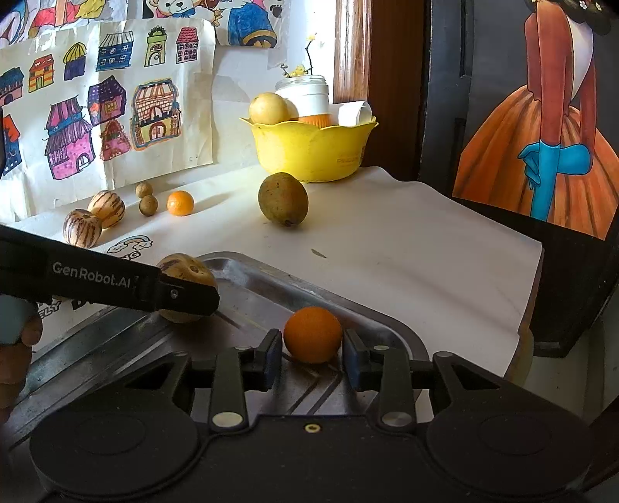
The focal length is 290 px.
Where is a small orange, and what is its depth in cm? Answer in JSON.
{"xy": [312, 332], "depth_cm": 13.6}
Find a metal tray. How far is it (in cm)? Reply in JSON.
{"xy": [117, 341], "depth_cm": 16.4}
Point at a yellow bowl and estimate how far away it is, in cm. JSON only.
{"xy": [310, 152], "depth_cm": 36.6}
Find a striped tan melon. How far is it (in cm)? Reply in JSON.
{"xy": [106, 205], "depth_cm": 28.3}
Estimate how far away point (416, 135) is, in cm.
59.8
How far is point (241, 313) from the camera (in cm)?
19.4
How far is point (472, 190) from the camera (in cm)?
63.4
